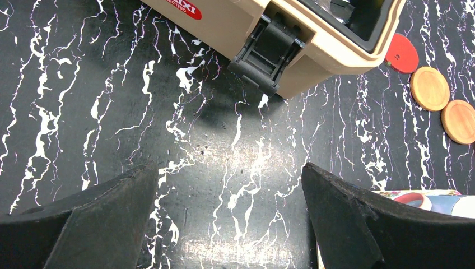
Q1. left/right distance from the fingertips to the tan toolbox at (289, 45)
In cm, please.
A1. right 5.6

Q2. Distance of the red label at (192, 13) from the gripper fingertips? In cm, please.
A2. 24.6

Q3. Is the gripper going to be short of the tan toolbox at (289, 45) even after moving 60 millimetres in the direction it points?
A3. yes

